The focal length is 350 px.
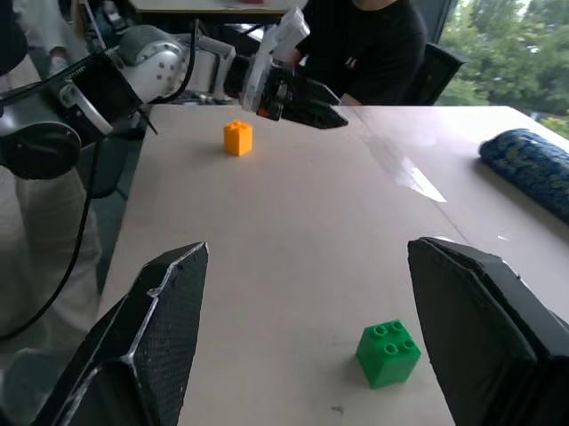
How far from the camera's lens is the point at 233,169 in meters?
0.471

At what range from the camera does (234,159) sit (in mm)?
492

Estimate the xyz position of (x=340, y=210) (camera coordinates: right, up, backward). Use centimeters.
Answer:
(7.2, 0.3, -41.9)

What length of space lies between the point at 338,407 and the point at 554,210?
0.377 metres

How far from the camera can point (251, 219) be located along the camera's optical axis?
0.395 m

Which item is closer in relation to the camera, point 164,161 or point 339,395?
point 339,395

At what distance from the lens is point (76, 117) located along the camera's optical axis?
0.313m

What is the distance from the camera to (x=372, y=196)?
0.446 m

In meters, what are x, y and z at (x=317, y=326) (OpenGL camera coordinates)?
(0.032, -0.095, -0.294)

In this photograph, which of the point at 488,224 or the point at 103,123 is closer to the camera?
the point at 103,123

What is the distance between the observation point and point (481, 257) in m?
0.077

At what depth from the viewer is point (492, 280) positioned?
0.225 feet

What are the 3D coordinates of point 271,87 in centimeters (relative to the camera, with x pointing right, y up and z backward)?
(-0.9, 13.3, -36.9)

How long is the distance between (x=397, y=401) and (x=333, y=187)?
26.7cm

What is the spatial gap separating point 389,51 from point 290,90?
2.106 ft

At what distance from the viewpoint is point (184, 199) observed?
418mm

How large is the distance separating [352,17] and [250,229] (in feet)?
2.475

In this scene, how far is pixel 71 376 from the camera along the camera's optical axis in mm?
55

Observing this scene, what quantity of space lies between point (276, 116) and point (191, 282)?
12.60 inches

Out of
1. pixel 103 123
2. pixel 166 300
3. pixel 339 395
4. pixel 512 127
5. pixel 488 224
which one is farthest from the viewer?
pixel 512 127

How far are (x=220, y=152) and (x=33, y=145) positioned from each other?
0.250 metres

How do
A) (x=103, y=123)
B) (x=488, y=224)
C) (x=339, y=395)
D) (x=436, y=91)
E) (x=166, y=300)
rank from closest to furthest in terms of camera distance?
(x=166, y=300) < (x=339, y=395) < (x=103, y=123) < (x=488, y=224) < (x=436, y=91)

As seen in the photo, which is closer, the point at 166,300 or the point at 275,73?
the point at 166,300
